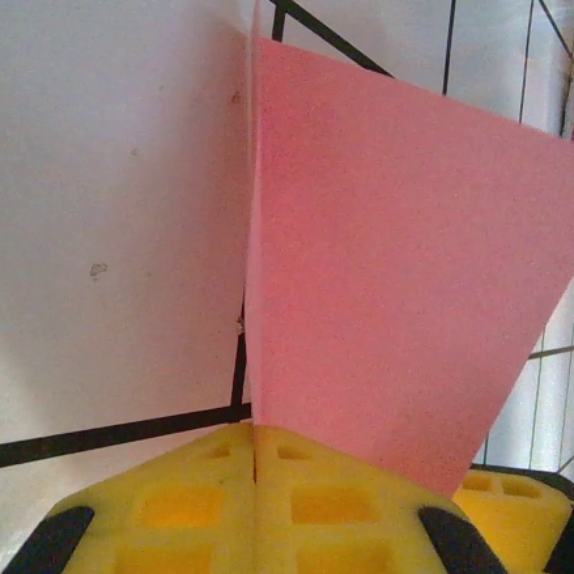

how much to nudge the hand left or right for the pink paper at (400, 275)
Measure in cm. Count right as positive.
4.0
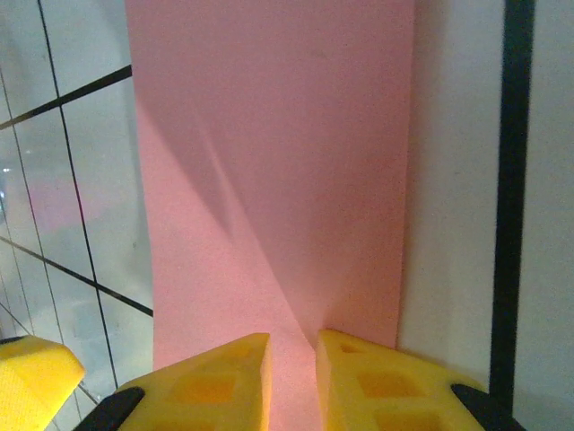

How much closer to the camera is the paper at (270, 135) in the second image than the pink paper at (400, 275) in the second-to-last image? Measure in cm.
4.6
